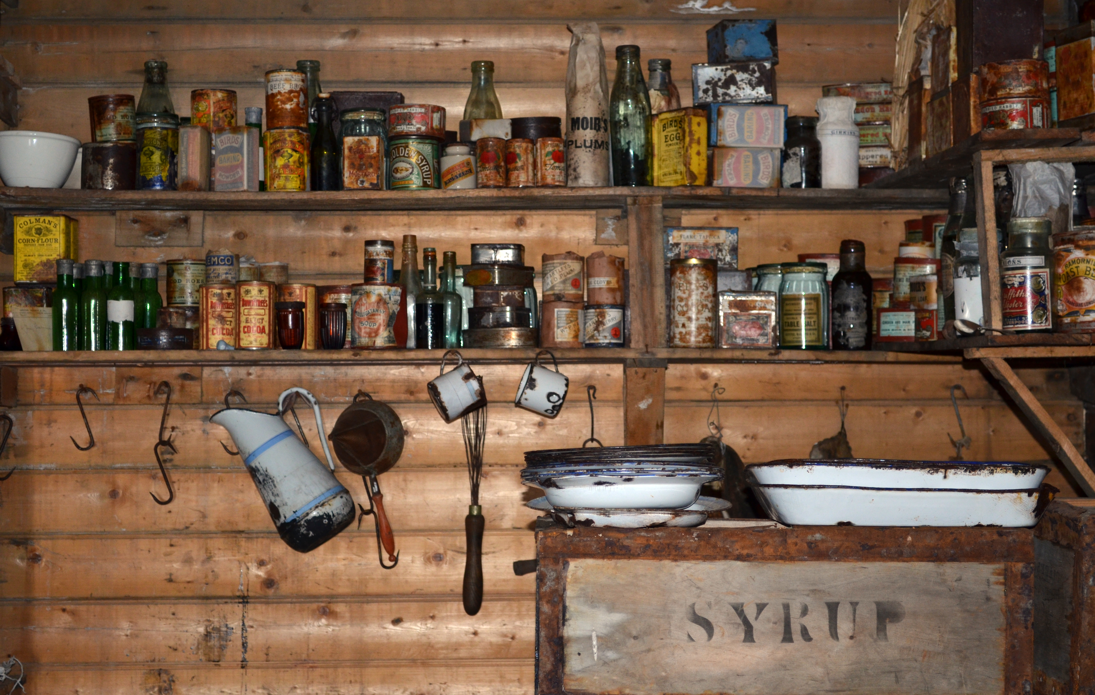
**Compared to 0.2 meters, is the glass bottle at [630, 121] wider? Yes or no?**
No.

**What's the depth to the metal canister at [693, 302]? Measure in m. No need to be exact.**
About 2.4 meters.

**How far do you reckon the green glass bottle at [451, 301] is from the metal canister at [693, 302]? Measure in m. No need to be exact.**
About 0.5 meters.

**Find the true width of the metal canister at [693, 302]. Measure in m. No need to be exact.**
About 0.1 meters.

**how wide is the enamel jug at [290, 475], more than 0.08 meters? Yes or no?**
Yes.

